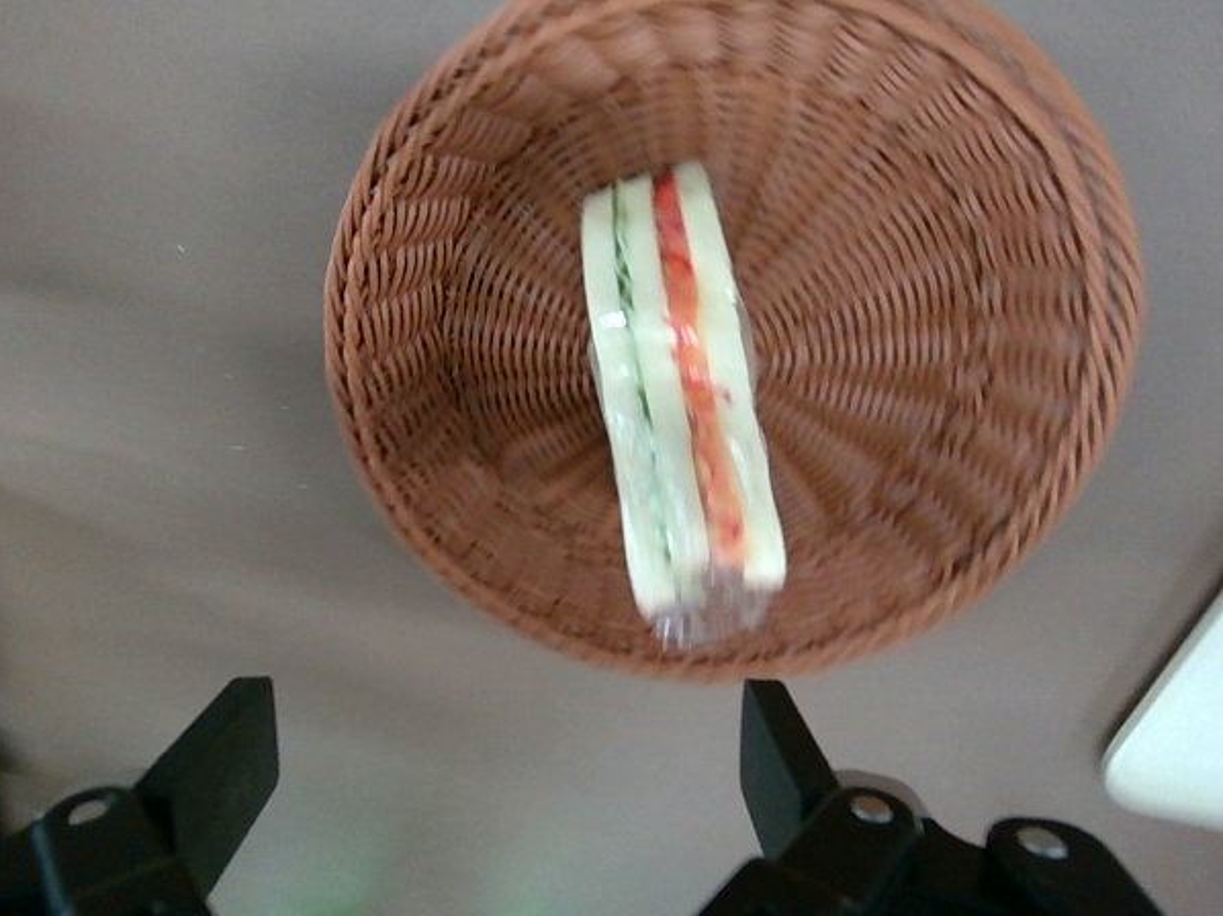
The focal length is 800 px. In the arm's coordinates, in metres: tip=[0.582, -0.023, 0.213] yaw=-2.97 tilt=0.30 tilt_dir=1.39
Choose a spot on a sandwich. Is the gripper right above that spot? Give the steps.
Sandwich: at (682, 416)
Spot straight below the gripper: (590, 362)
Gap right in the picture ≈ 0.036 m
Gap up in the picture ≈ 0.013 m, ignoring height (the point only appears below the landing spot because of the viewpoint)
Picture right, in the arm's axes = (cos(yaw), sin(yaw)) = (cos(-2.97), sin(-2.97)) = (-0.985, -0.171)
Picture up, in the arm's axes = (-sin(yaw), cos(yaw)) = (0.171, -0.985)
Move = gap right · picture right + gap up · picture up = 0.036 · (-0.985, -0.171) + 0.013 · (0.171, -0.985) = (-0.033, -0.019) m
New position = tip + move = (0.582, -0.023) + (-0.033, -0.019) = (0.549, -0.042) m
Length of the move = √((-0.033)² + (-0.019)²) = 0.038 m
Lined up (within 0.02 m)? 0.038 ≥ 0.02, so no
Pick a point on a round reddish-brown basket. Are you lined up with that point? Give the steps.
Round reddish-brown basket: at (405, 446)
Spot straight below the gripper: (590, 362)
Gap right in the picture ≈ -0.076 m
Gap up in the picture ≈ -0.030 m
Picture right, in the arm's axes = (cos(yaw), sin(yaw)) = (cos(-2.97), sin(-2.97)) = (-0.985, -0.171)
Picture up, in the arm's axes = (-sin(yaw), cos(yaw)) = (0.171, -0.985)
Move = gap right · picture right + gap up · picture up = -0.076 · (-0.985, -0.171) + (-0.030) · (0.171, -0.985) = (0.070, 0.043) m
New position = tip + move = (0.582, -0.023) + (0.070, 0.043) = (0.652, 0.020) m
Length of the move = √(0.070² + 0.043²) = 0.082 m
Lined up (within 0.02 m)? 0.082 ≥ 0.02, so no
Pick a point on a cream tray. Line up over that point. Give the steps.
Cream tray: at (1172, 753)
Spot straight below the gripper: (590, 362)
Gap right in the picture ≈ 0.307 m
Gap up in the picture ≈ -0.218 m
Picture right, in the arm's axes = (cos(yaw), sin(yaw)) = (cos(-2.97), sin(-2.97)) = (-0.985, -0.171)
Picture up, in the arm's axes = (-sin(yaw), cos(yaw)) = (0.171, -0.985)
Move = gap right · picture right + gap up · picture up = 0.307 · (-0.985, -0.171) + (-0.218) · (0.171, -0.985) = (-0.340, 0.162) m
New position = tip + move = (0.582, -0.023) + (-0.340, 0.162) = (0.242, 0.139) m
Length of the move = √((-0.340)² + 0.162²) = 0.377 m
Lined up before the move (within 0.02 m)? 0.377 ≥ 0.02, so no
